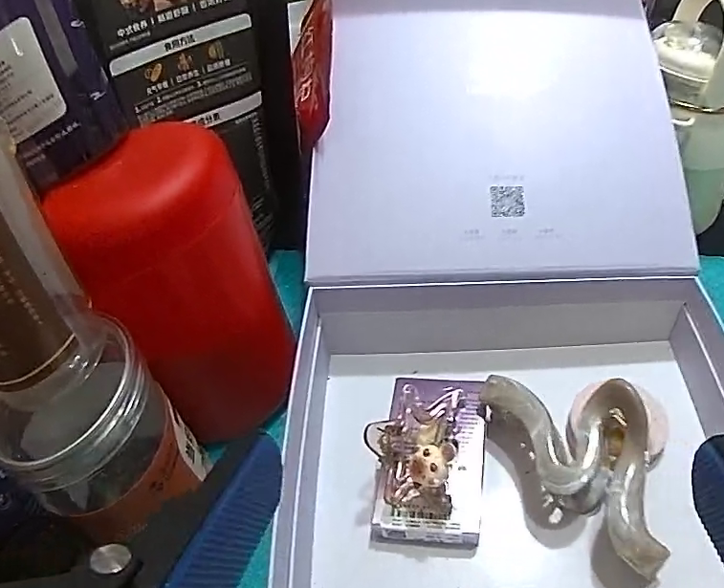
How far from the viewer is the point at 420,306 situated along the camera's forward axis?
1.054 feet

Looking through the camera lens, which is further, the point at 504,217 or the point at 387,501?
the point at 504,217

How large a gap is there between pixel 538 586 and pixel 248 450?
0.191m

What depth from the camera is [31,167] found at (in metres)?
0.246

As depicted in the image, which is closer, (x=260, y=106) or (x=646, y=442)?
(x=646, y=442)

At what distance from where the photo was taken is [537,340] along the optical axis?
0.333 metres

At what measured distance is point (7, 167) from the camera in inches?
6.74

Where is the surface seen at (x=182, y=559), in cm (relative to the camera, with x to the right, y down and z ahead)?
(-3.0, 4.1, 8.3)

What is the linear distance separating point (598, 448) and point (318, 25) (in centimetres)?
29.4

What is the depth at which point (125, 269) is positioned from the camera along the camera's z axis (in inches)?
9.17

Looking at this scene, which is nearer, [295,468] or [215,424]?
[295,468]

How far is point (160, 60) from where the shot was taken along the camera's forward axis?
0.981 ft

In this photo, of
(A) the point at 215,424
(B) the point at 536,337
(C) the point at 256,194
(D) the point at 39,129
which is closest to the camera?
(D) the point at 39,129

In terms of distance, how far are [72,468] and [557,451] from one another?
207mm

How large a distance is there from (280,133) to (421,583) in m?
0.271

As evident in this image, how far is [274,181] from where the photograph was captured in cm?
37.6

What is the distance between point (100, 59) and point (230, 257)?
137 mm

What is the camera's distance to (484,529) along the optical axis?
0.263m

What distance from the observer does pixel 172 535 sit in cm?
8.8

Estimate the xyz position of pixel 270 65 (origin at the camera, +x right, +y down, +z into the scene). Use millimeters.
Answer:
(-60, -136, 336)

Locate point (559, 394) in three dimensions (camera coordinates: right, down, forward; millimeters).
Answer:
(110, 57, 313)

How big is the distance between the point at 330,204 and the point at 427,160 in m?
0.060

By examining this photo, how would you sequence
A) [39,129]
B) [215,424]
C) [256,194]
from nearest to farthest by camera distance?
[39,129] < [215,424] < [256,194]
